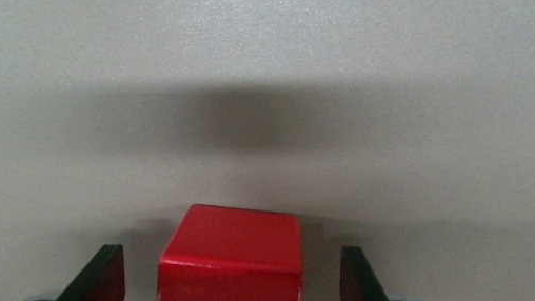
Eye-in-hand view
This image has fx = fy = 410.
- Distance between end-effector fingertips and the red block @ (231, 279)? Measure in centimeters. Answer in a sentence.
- That's about 3.1 cm.
